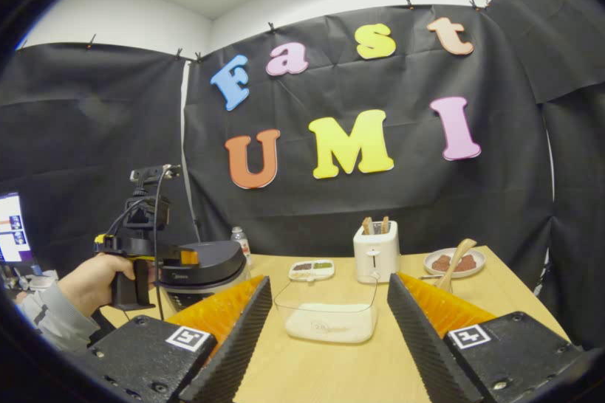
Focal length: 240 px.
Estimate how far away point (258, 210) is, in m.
1.130
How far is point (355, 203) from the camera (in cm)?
101.1
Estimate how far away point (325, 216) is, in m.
1.046
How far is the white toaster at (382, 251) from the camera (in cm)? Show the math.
Real size ≈ 12.7 cm
Opposite edges: (354, 253), (399, 250)
Size in pixels = √((399 - 354)² + (253 - 250)²) = 45 px
Depth = focal length · real size / size in pixels = 240 · 12.7 / 45 = 67.7 cm
